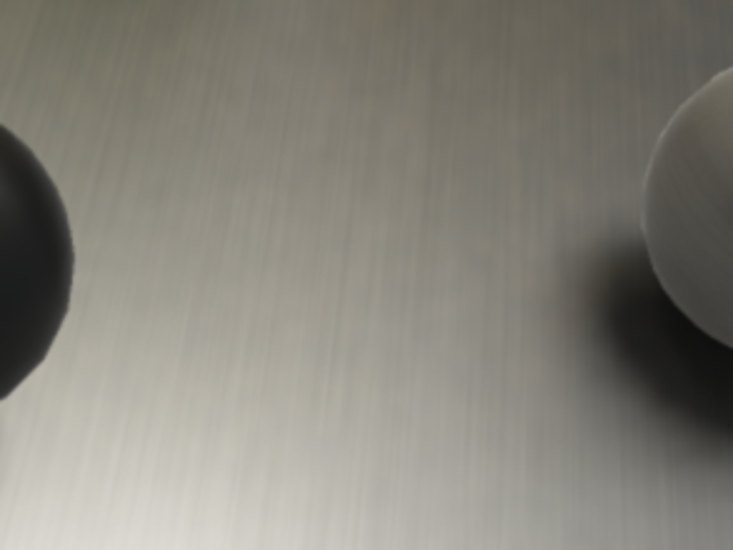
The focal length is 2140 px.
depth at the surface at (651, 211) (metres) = 0.462
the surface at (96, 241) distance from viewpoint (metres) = 0.422
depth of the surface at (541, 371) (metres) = 0.450
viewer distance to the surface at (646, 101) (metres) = 0.540
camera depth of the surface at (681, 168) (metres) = 0.453
